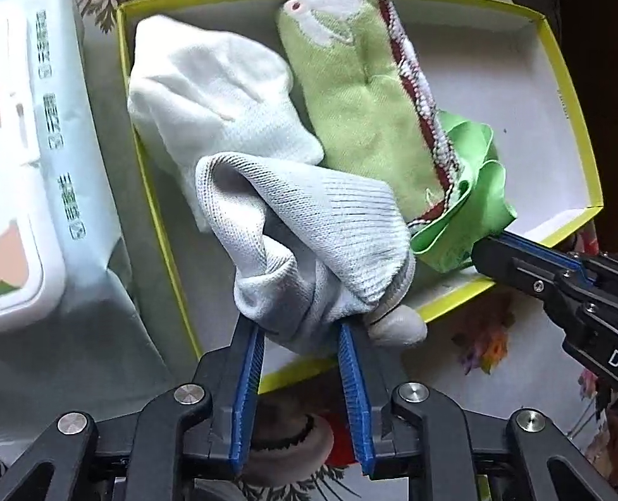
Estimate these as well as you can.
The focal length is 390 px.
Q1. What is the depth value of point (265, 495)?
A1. 0.17 m

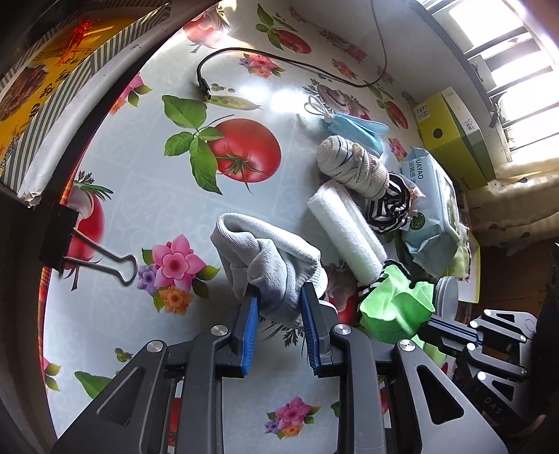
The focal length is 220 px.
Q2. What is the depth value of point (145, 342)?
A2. 0.12 m

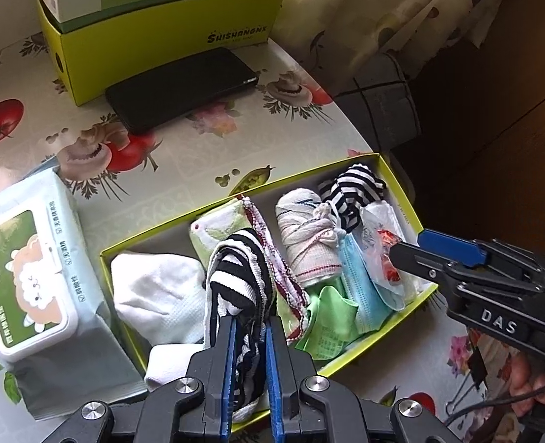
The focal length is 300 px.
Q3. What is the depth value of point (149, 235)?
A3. 0.21 m

